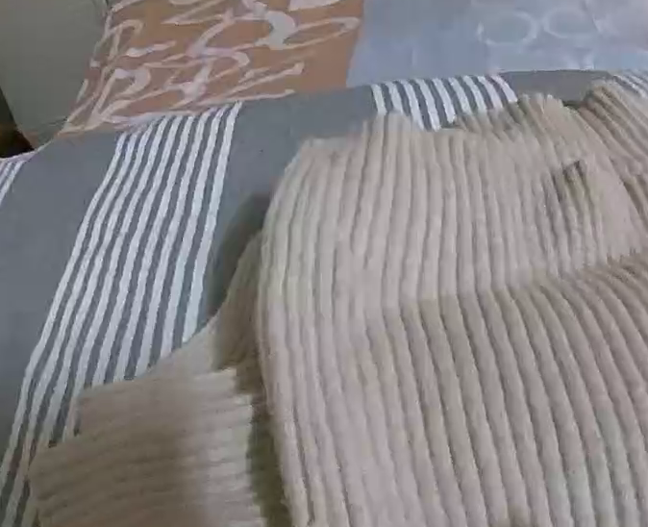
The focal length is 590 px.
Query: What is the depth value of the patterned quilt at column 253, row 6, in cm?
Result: 107.3 cm
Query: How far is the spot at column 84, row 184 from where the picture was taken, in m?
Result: 0.365 m
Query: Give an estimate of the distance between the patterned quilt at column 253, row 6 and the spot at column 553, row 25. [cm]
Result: 56.5 cm
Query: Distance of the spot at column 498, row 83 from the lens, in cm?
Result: 37.0 cm
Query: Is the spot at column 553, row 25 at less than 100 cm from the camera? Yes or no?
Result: Yes
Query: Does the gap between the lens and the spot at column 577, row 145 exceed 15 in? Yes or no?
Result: No
